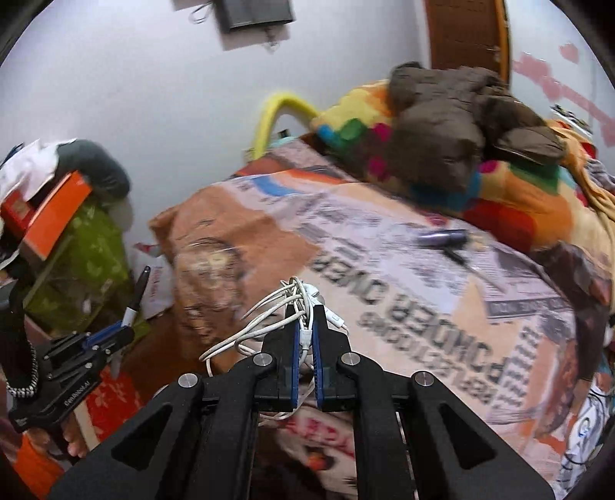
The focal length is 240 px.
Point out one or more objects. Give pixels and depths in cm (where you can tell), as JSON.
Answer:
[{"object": "brown jacket", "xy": [454, 123], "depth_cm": 29.1}, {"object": "orange box", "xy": [50, 219]}, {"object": "colourful blanket", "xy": [511, 200]}, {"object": "thin pen", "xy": [467, 265], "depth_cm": 29.4}, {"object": "purple tube", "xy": [442, 236], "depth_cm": 31.3}, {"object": "marker", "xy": [135, 298], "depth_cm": 19.4}]

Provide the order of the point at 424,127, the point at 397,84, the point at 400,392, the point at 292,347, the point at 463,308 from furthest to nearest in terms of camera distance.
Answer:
the point at 397,84 → the point at 424,127 → the point at 463,308 → the point at 292,347 → the point at 400,392

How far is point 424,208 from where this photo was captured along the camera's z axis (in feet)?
1.281

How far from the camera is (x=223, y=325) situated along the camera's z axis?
365mm

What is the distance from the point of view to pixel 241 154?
1.179 m

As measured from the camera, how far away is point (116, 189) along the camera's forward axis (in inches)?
28.12

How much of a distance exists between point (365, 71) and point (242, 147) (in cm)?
117.9

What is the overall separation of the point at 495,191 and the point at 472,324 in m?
0.280

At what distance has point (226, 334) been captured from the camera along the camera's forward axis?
1.207ft

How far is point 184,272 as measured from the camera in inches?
14.45

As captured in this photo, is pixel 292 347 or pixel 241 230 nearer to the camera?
pixel 292 347

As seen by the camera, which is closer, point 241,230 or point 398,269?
point 398,269

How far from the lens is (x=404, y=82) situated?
456mm

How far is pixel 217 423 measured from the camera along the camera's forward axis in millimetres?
47

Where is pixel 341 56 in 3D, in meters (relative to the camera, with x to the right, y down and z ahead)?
(0.278, -1.346, 1.169)

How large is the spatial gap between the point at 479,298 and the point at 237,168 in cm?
124.7

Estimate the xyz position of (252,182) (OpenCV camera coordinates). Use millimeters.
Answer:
(-107, -163, 507)

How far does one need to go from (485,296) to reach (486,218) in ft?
0.652
